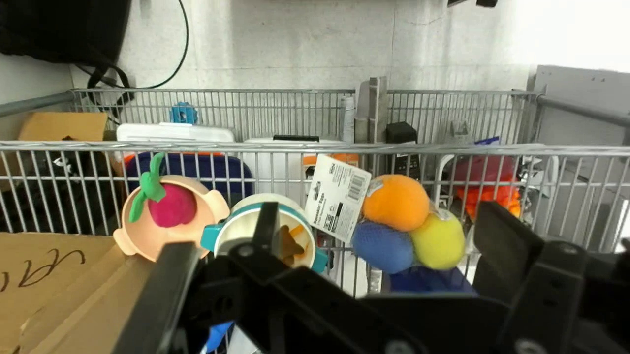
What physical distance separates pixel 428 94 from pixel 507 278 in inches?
37.95

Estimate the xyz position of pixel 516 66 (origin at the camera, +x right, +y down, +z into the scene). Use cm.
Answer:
(61.0, -33.5, 109.0)

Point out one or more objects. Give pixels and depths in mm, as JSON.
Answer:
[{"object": "card", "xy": [337, 194], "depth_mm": 467}, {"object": "orange ball", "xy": [396, 202], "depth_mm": 432}, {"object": "shelf", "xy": [275, 146], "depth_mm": 490}, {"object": "beetroot", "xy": [173, 206], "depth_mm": 435}]

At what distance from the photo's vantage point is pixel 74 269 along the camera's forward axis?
0.434 metres

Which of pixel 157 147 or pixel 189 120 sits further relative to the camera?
pixel 189 120

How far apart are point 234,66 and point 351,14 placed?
388 mm

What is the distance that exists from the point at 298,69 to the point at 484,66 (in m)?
0.566

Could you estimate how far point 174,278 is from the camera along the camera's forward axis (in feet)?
0.334

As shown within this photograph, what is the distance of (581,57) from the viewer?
1.062 metres

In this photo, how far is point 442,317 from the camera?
89 millimetres

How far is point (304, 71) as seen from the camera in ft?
3.668

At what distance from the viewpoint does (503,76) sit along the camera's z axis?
1.101 metres

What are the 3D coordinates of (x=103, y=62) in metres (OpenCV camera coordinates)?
(-0.587, -0.321, 1.006)

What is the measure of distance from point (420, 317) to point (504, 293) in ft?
1.450

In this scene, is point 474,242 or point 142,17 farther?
point 142,17

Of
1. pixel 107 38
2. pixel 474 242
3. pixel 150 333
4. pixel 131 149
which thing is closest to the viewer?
pixel 150 333

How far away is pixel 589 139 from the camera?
0.833m

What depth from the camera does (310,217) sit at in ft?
1.599
